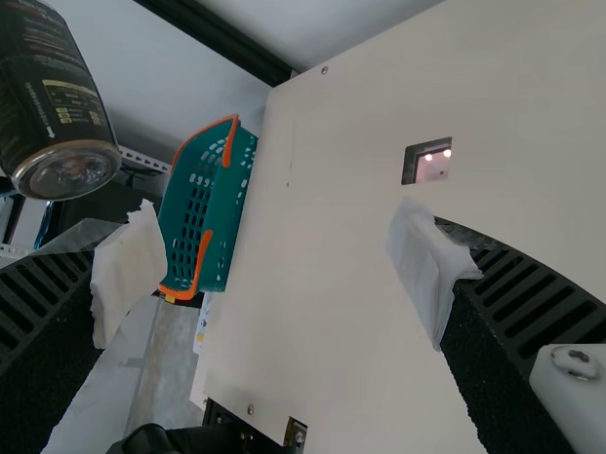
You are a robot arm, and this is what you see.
camera-to-point (209,163) distance = 37.6 inches
point (438,64) depth value = 18.5 inches
measured depth of point (545,138) = 13.9 inches
depth of point (567,292) = 2.9 inches
point (136,347) ↔ point (572,112) distance = 111.3 inches
viewer distance to point (572,112) = 13.4 inches
